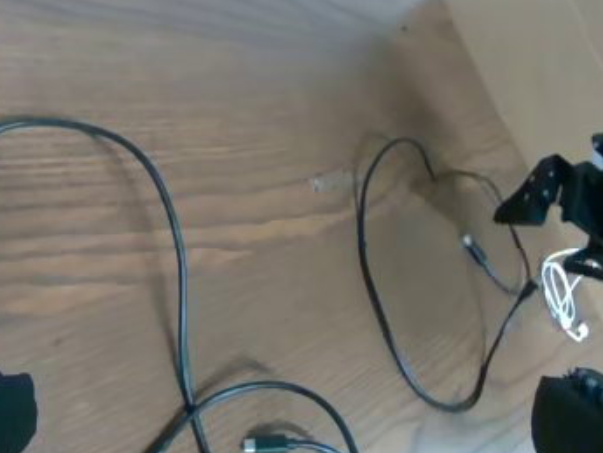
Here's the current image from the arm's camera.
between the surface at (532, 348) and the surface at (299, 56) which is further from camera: The surface at (532, 348).
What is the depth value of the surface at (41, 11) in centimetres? 37.6 cm.
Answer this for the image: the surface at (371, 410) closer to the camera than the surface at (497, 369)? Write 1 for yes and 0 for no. 1
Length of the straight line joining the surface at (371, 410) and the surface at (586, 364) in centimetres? 47.0 cm.
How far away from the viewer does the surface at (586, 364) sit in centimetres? 78.6 cm.
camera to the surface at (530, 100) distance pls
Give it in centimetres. 90.4 cm.
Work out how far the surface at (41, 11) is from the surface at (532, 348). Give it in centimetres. 62.8 cm.
